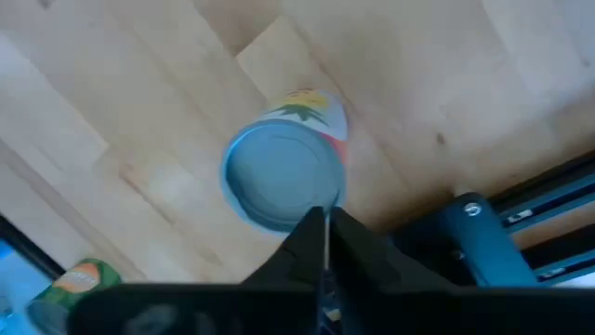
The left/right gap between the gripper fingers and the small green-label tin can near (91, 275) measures twenty-three centimetres left.
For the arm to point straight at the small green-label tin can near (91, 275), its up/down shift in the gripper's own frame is sixteen centimetres down.
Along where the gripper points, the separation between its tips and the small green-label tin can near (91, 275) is sixteen centimetres.
